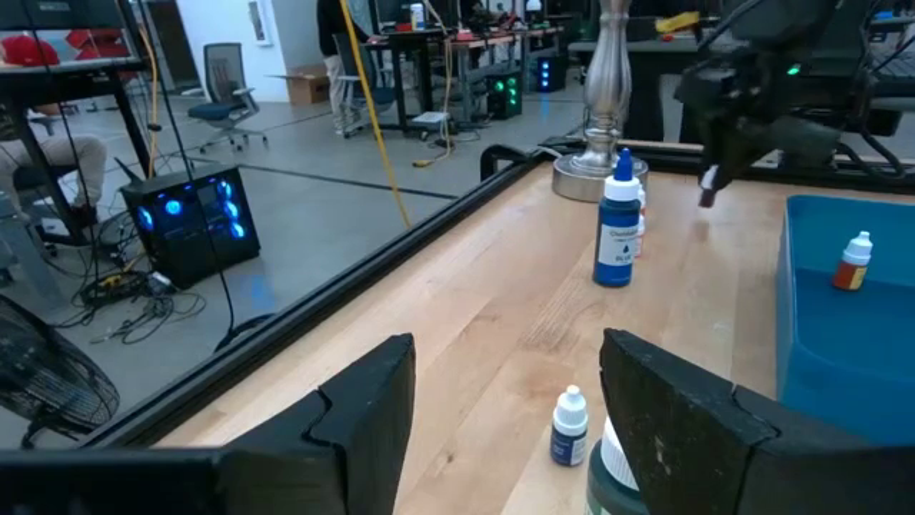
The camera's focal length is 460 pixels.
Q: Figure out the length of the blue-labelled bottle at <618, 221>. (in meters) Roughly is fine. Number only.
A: 0.11
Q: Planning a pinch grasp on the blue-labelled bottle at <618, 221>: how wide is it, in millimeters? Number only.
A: 31
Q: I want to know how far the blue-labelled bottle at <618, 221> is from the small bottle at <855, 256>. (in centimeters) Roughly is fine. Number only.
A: 19
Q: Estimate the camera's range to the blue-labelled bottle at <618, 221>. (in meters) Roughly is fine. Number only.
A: 0.39
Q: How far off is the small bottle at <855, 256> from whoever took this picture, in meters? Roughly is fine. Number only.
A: 0.37
